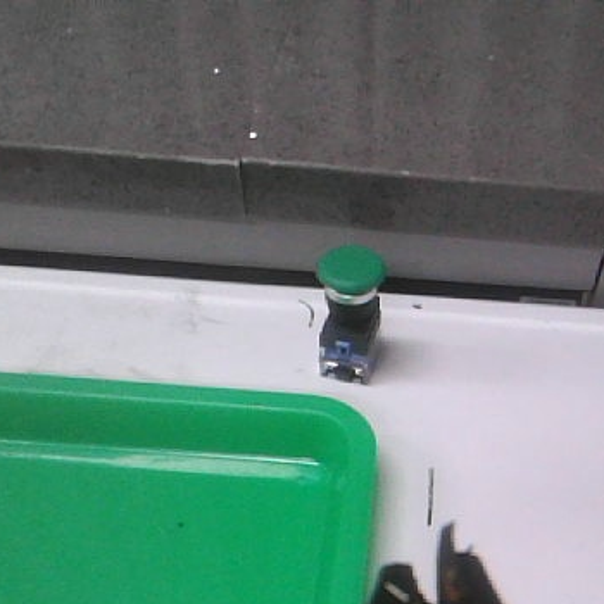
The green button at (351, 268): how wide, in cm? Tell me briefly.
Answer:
From the image, the width of the green button at (351, 268) is estimated at 4 centimeters.
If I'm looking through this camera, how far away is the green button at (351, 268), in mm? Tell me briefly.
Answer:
The green button at (351, 268) lies at roughly 463 millimeters from the camera.
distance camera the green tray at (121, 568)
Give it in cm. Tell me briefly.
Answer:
Relative to the camera, the green tray at (121, 568) sits at a depth of 41 centimeters.
